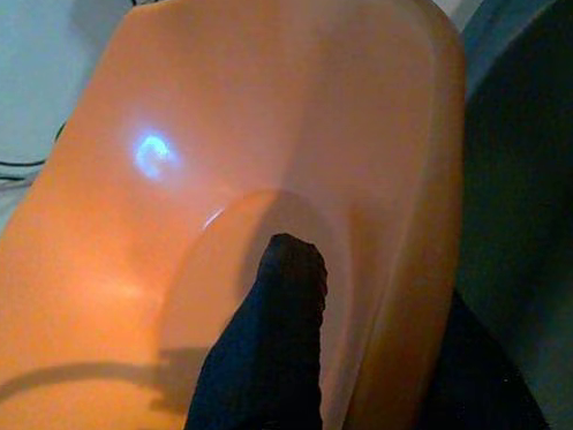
I'm checking: pixel column 74, row 383 further than 27cm from the camera? -> No
Tell me how far into the scene pixel column 53, row 213 sits, measured from the camera. -> Roughly 20.0cm
Guess how far pixel column 559, row 307 is from the lens. -> Roughly 29.9cm
How far from pixel column 28, row 196 is pixel column 194, row 23? -> Roughly 10.0cm
Need the closer of pixel column 28, row 196 and pixel column 298, row 218 to the camera. -> Pixel column 298, row 218
I'm checking: pixel column 194, row 23 further than 30cm from the camera? -> No
Roughly how far is pixel column 298, row 218 from pixel column 74, row 383 in the actual scene? -> Roughly 10.8cm
